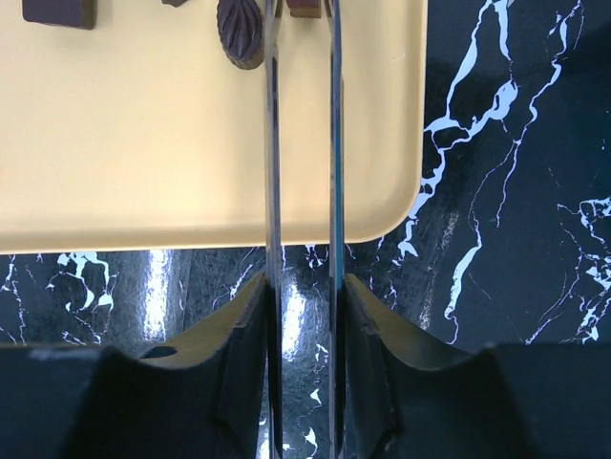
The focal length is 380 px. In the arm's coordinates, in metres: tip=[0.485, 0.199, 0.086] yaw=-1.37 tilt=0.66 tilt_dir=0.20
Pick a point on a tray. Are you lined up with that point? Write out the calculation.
Tray: pixel (132, 123)
Going straight down, the gripper lands at: (306, 246)
Error right in the image ≈ -0.092 m
Error up in the image ≈ 0.068 m
Image right, in the arm's axes = (cos(yaw), sin(yaw)) = (cos(-1.37), sin(-1.37)) = (0.199, -0.980)
Image up, in the arm's axes = (-sin(yaw), cos(yaw)) = (0.980, 0.199)
Move = error right · image right + error up · image up = -0.092 · (0.199, -0.980) + 0.068 · (0.980, 0.199) = (0.048, 0.104) m
New position = tip + move = (0.485, 0.199) + (0.048, 0.104) = (0.533, 0.303) m
Distance to move = √(0.048² + 0.104²) = 0.115 m
Lined up (within 0.02 m)? 0.115 ≥ 0.02, so no
